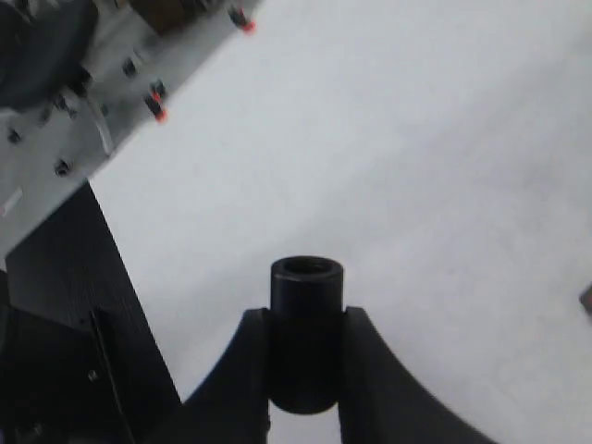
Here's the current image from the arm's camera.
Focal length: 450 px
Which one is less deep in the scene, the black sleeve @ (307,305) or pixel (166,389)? It looks like the black sleeve @ (307,305) is nearer.
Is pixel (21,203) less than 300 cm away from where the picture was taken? yes
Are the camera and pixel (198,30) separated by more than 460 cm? no
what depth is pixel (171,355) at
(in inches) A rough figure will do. 16 in from the camera.
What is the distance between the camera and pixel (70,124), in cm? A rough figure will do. Roughly 202 cm from the viewpoint.
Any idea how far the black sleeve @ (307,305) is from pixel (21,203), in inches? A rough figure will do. It's about 84 in.
